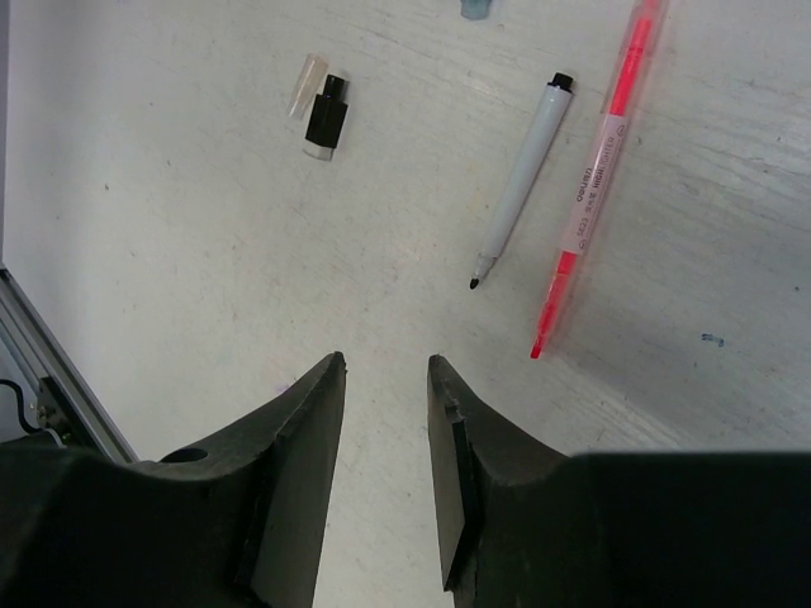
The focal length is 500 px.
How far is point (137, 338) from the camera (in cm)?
41.9
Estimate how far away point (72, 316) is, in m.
0.502
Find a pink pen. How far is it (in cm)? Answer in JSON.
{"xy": [587, 199], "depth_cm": 17.5}
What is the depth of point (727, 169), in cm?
15.6
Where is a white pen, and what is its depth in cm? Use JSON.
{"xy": [555, 98], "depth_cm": 17.8}
